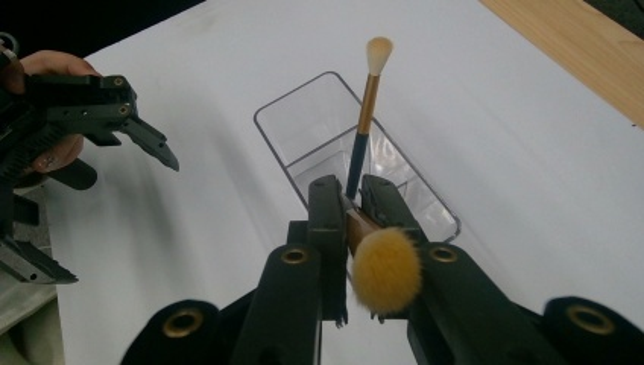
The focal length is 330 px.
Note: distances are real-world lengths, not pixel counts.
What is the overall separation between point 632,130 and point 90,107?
412mm

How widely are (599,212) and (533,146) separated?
6.8 cm

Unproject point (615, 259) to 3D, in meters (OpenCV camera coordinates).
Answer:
(0.211, 0.055, 0.235)

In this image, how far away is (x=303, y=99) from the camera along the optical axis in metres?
0.22

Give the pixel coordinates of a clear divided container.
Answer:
(296,120)

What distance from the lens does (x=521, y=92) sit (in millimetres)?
302

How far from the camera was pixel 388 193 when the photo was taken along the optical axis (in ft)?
0.33

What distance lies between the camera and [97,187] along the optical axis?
32.9cm

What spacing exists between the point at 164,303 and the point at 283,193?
0.438 ft

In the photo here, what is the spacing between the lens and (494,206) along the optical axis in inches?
10.37

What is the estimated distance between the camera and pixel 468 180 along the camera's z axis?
0.904ft

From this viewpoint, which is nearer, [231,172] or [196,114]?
[231,172]

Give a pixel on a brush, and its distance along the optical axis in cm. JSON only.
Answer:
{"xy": [368, 92], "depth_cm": 17.9}

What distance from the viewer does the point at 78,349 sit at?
10.51 inches

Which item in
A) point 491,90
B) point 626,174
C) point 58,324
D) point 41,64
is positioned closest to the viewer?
point 41,64

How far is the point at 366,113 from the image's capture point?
0.610ft

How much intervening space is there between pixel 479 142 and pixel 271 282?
0.899 feet

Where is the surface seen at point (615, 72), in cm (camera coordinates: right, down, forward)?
(28.5, -10.7, 31.7)

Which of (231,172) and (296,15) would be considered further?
(296,15)
